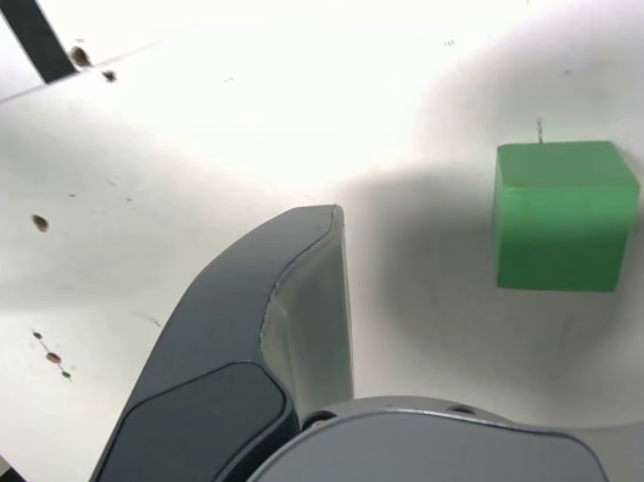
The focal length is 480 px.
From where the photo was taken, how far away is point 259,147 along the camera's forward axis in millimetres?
207

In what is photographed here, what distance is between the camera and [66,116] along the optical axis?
0.735 feet

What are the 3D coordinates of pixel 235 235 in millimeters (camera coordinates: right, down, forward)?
(-42, -3, 236)

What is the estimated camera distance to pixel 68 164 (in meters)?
0.24

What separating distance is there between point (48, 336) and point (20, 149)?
139 millimetres

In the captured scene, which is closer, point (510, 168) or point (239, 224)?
point (510, 168)

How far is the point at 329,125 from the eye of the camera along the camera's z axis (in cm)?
19.4

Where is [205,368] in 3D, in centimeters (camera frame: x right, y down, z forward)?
(-1.8, 2.0, 7.5)

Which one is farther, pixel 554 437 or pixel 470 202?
pixel 470 202

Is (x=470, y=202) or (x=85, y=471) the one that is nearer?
(x=470, y=202)

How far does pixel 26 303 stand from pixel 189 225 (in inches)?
5.86

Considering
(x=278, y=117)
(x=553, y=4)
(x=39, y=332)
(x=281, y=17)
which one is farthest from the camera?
(x=39, y=332)

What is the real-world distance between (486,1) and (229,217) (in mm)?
141

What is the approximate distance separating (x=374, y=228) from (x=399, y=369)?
0.289 feet

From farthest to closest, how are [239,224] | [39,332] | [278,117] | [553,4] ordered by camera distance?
[39,332] > [239,224] > [278,117] > [553,4]

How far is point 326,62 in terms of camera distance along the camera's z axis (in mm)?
181

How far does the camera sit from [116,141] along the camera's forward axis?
22.5 centimetres

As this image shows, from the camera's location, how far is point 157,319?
0.28 meters

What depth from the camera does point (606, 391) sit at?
227 millimetres

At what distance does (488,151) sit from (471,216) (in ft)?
0.10

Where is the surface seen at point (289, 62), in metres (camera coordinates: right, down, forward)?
(-0.013, -0.069, 0.185)

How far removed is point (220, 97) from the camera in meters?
0.20

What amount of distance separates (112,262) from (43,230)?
43 mm
